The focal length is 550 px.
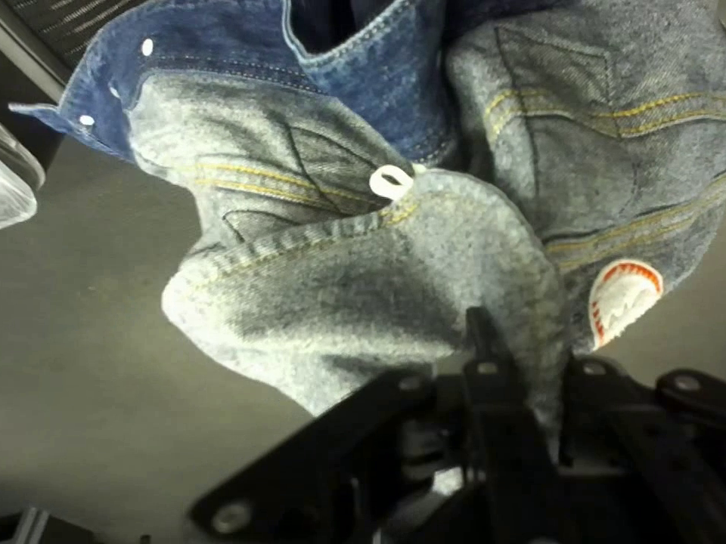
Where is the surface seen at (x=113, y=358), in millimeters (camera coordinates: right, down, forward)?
(-1037, 363, 2404)

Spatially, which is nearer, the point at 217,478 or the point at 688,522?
the point at 688,522

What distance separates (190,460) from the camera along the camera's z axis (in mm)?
3051

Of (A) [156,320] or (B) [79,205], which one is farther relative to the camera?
(A) [156,320]

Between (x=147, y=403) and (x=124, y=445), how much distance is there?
46.1cm

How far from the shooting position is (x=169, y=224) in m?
1.855

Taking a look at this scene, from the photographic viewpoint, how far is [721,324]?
2.062 m

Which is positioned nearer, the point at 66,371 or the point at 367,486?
the point at 367,486

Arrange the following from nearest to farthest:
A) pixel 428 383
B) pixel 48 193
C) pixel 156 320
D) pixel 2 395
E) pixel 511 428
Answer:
pixel 511 428, pixel 428 383, pixel 48 193, pixel 156 320, pixel 2 395

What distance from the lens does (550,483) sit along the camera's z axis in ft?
0.268

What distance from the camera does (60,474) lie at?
3.179 meters

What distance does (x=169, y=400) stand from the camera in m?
2.628

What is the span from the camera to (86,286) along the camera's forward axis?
208.2 centimetres

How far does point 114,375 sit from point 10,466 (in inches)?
46.59

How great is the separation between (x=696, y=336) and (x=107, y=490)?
321.7 cm

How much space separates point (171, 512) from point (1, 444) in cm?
107.4

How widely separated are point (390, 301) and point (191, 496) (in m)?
3.600

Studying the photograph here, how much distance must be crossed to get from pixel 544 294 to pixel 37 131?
51.57 inches

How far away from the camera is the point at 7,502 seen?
11.359ft

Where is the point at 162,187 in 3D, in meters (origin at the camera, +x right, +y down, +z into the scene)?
(-0.609, -0.259, 1.750)

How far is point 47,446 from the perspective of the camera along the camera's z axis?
2969 mm

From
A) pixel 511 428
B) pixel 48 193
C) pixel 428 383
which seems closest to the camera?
pixel 511 428

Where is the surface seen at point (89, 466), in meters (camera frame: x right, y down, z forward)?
(-1.471, 1.054, 3.116)
